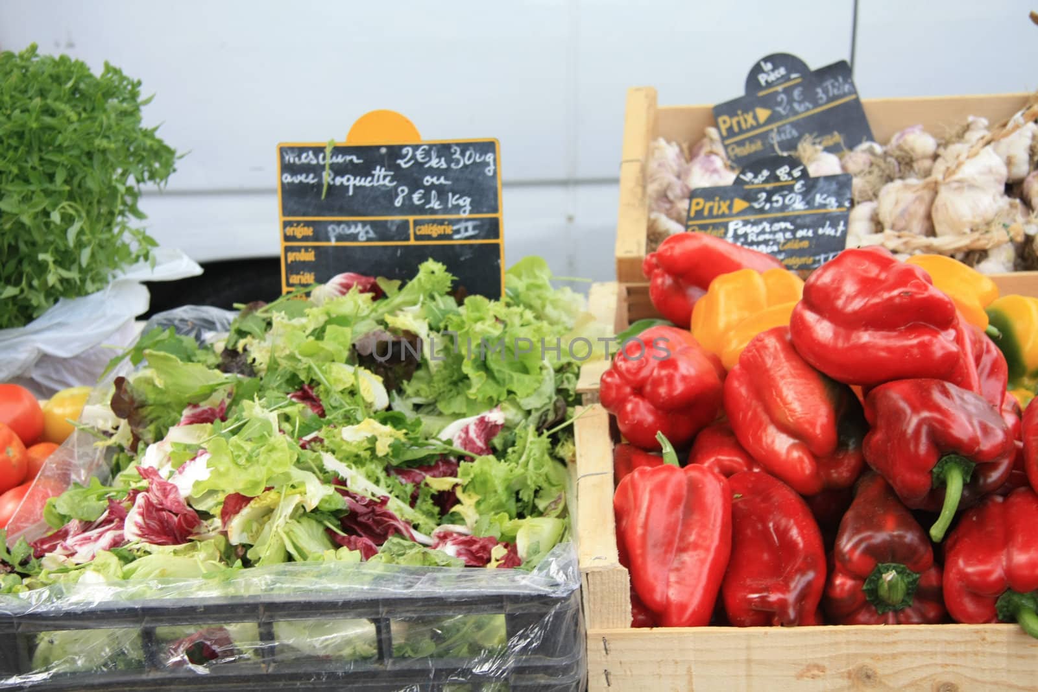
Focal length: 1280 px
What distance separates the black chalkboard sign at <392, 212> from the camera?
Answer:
approximately 48.3 in
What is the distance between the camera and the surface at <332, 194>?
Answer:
approximately 48.4 in
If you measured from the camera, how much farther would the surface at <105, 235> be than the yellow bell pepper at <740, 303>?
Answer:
approximately 11.1 in
